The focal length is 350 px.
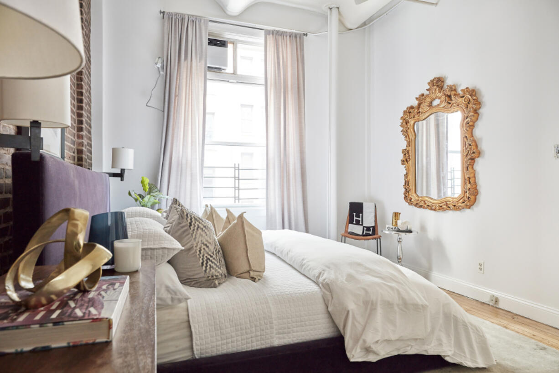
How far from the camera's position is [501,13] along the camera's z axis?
3.00 metres

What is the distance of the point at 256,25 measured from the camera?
438 centimetres

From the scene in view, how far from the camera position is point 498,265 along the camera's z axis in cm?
298

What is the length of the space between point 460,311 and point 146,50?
13.0 ft

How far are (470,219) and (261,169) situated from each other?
252 centimetres

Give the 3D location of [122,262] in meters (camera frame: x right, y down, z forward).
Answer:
(-0.47, 0.23, 1.04)

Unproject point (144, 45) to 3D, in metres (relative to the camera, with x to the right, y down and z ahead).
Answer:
(-1.55, -1.61, 3.97)

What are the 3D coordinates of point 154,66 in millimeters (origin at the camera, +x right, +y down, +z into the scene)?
(-1441, -1380, 4016)

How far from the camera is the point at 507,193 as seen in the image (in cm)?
292

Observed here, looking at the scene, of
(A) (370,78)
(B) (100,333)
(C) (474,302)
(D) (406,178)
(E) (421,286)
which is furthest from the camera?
(A) (370,78)

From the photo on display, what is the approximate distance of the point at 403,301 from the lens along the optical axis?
162 cm

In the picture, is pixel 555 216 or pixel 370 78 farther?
pixel 370 78

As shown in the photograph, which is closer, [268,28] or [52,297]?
[52,297]

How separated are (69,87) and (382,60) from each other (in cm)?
417

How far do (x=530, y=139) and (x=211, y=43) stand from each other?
11.5ft

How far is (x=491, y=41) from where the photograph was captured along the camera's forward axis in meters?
3.09

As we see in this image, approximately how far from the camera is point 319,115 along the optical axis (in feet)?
15.4

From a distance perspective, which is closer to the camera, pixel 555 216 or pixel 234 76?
pixel 555 216

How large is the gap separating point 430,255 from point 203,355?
3.03 m

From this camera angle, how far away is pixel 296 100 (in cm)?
452

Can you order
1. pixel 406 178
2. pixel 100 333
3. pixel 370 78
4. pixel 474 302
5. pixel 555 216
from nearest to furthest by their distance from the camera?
pixel 100 333, pixel 555 216, pixel 474 302, pixel 406 178, pixel 370 78

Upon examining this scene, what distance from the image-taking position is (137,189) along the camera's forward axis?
12.8 ft

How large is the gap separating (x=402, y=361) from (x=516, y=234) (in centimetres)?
186
